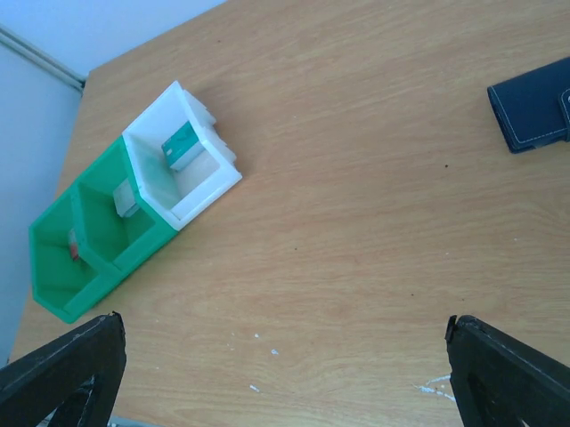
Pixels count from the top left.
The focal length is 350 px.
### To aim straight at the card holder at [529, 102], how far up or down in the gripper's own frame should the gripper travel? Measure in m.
Up by 0.023 meters.

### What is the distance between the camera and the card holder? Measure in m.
0.317 meters.

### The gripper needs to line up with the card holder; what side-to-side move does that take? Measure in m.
Right by 0.223 meters.

